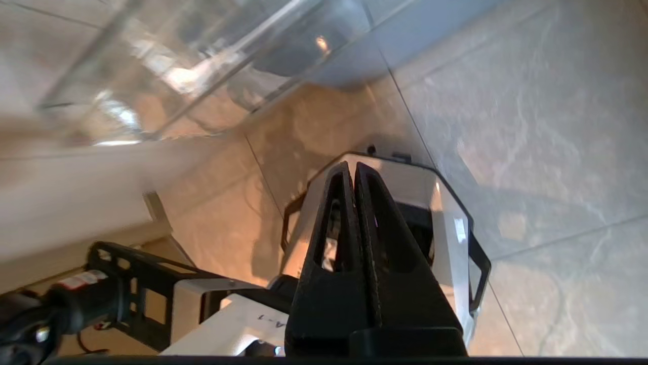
What is the distance between the camera and pixel (391, 66)? (Unit: cm)
91.7 centimeters
